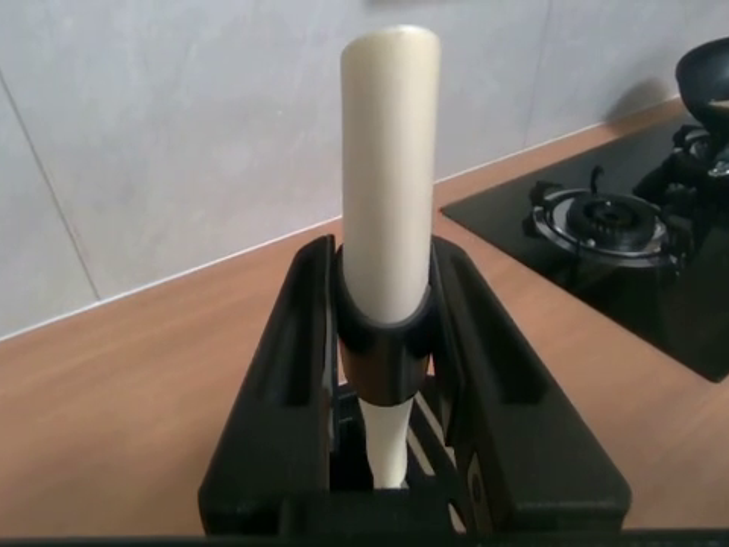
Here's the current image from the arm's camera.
Input: Compute the norm of the vector from the spot at pixel (x=618, y=353) to the spot at pixel (x=140, y=47). (Unit: millimetres)
Output: About 579 mm
Input: So how far away from us is the spot at pixel (x=245, y=215) in this picture in millimetres?
Output: About 652 mm
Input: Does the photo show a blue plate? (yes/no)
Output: No
Input: Can you measure the spot at pixel (x=210, y=239) to the black gas hob near (x=634, y=227) in millimetres?
Output: About 564 mm
